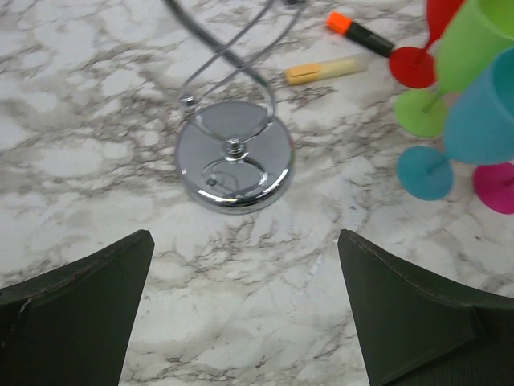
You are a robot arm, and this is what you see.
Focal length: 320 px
**From the jaws, how far left or right is the orange-capped marker at (340, 23)? I need it in centimetres. Use signs: + is right.**
+12.5

**Fingertips to the yellow marker at (357, 63): how far? I need it in centimetres.**
38.5

**Robot, how far forward along the gripper's pointing direction is the orange-capped marker at (340, 23) from your fingertips? I need it in centimetres.**
40.6

